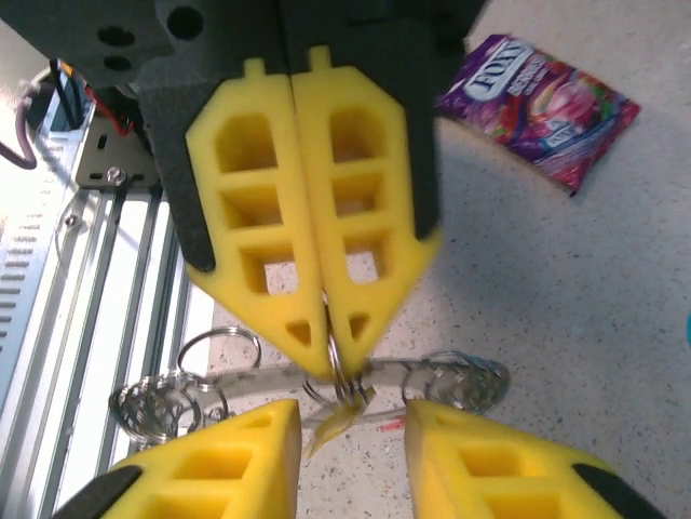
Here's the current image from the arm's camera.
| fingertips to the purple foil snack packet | 0.180 m to the right; 0.025 m up; 0.320 m forward |
